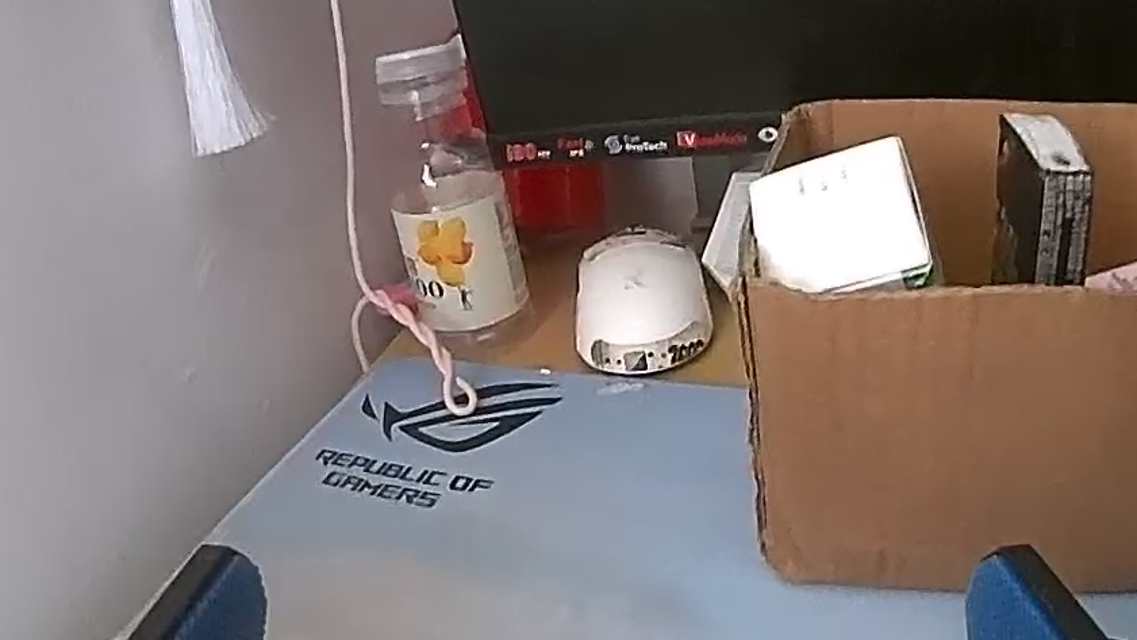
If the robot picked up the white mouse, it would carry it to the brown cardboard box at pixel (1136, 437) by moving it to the right in the frame.
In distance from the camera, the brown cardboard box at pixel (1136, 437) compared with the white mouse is closer.
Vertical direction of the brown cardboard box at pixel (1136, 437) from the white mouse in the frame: down
